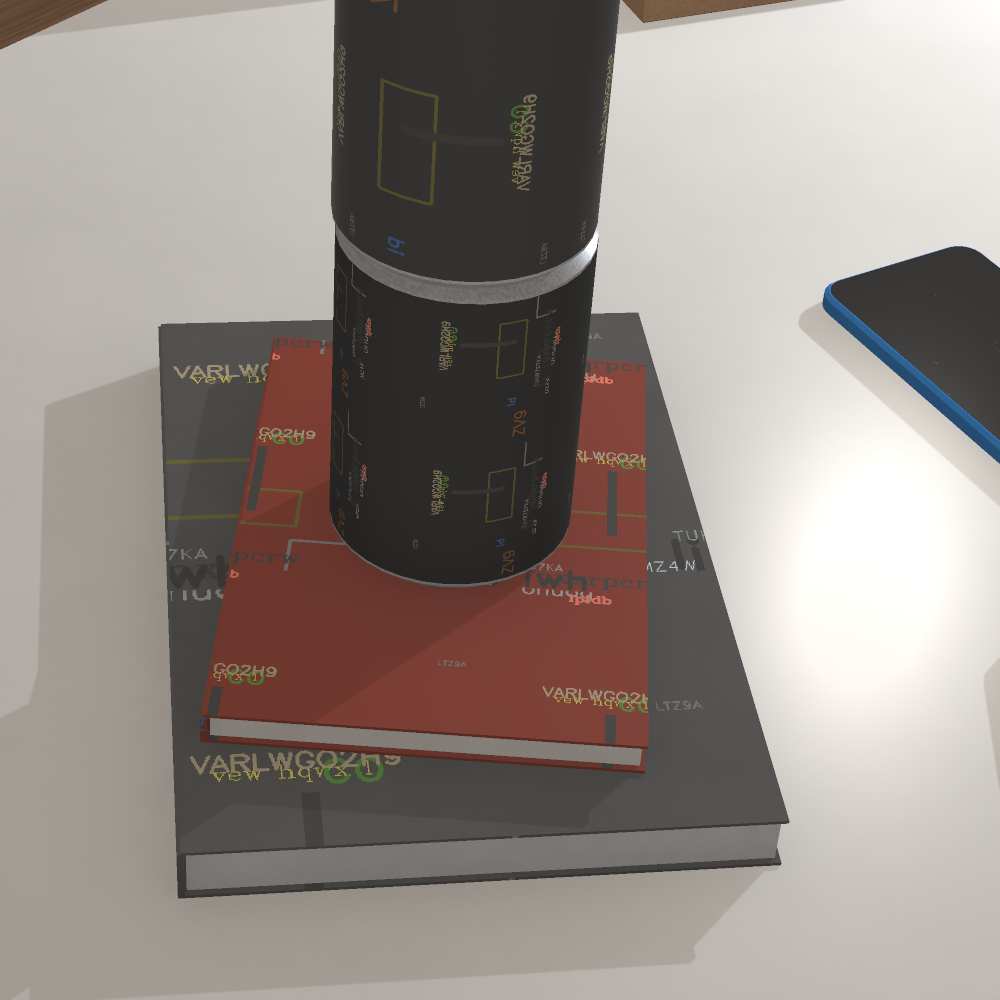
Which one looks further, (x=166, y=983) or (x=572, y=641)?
(x=572, y=641)

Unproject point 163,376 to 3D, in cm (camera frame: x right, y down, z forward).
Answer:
(-11.3, -4.1, 81.9)

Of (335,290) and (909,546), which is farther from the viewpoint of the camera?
(909,546)

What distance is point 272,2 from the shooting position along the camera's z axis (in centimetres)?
106.5

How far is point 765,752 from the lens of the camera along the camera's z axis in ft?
2.289

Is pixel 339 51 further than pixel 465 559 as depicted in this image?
No

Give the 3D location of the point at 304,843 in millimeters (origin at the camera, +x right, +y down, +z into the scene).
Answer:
(-53, 93, 660)

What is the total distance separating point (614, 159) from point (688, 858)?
1.242 feet

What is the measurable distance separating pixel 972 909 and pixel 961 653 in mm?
106

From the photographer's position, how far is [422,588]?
2.387ft

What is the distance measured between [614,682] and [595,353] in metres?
0.177

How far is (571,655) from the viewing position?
0.709 m

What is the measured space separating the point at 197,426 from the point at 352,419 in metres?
0.112

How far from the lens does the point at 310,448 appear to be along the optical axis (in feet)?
2.548

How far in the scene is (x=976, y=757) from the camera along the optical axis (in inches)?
28.62

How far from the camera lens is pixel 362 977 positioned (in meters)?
0.648

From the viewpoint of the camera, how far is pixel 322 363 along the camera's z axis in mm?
813
